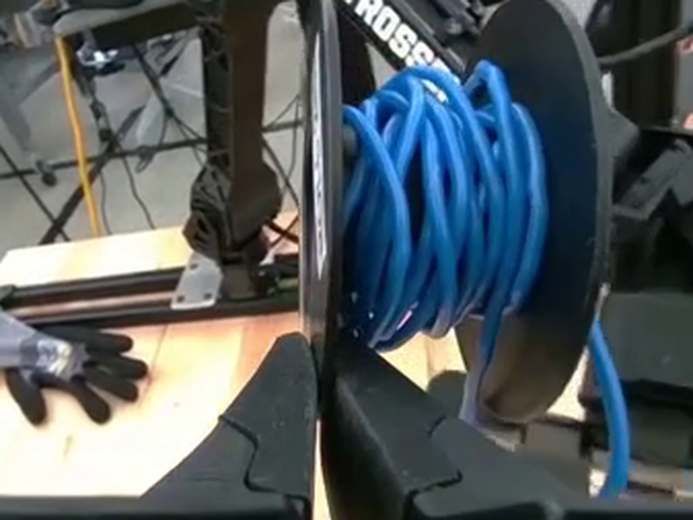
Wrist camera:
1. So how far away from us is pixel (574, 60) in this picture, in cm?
Estimated at 11.1 centimeters.
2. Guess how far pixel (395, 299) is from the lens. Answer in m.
I'd estimate 0.111 meters.
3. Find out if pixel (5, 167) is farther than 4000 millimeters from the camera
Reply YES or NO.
NO
